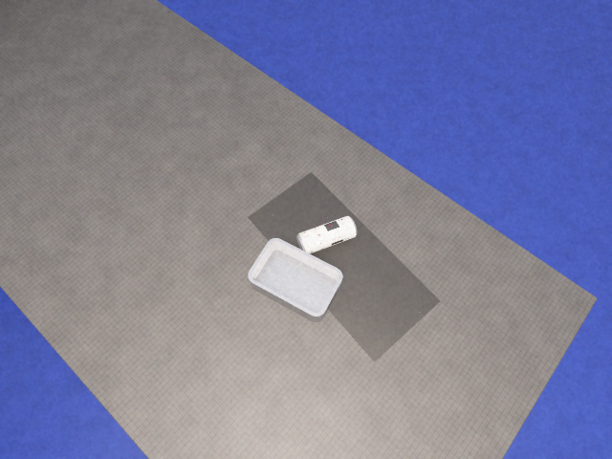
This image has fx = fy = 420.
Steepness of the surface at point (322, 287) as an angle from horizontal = 0°
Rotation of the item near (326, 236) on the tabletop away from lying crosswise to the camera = 22°
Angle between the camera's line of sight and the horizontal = 65°
